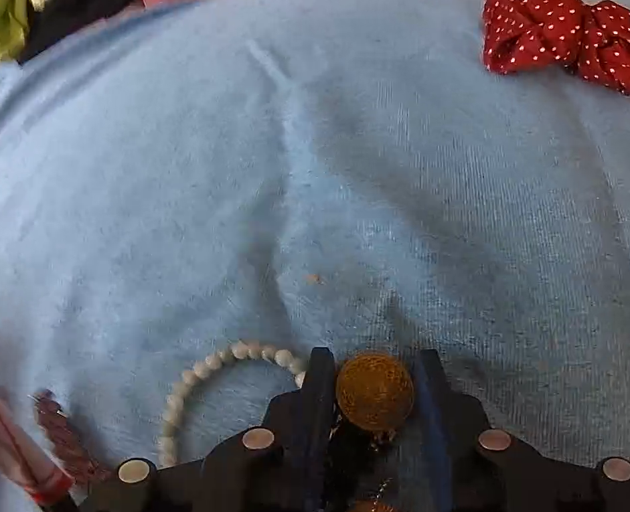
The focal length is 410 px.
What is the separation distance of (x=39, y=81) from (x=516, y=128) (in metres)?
0.538

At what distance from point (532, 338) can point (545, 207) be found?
52mm

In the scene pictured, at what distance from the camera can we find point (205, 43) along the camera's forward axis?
305mm

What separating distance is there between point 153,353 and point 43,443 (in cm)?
8.3

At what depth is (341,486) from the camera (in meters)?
0.107

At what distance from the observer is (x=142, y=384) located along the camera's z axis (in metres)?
0.152

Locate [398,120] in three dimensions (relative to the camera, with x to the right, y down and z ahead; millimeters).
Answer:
(38, -63, 182)

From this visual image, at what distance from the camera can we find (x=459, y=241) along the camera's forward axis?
0.140m

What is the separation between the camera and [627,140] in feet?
0.448

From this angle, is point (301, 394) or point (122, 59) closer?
point (301, 394)

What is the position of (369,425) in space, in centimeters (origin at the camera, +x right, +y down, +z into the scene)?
(1.4, 4.8, 10.8)

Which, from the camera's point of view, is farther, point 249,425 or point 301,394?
point 249,425

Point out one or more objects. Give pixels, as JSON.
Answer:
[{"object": "gold-coin necklace", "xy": [375, 391]}]

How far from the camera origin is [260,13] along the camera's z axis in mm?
307

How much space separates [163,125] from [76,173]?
0.079 m

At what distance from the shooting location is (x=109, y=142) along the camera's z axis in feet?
0.870

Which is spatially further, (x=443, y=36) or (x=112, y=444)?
(x=443, y=36)

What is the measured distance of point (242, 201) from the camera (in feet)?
0.609
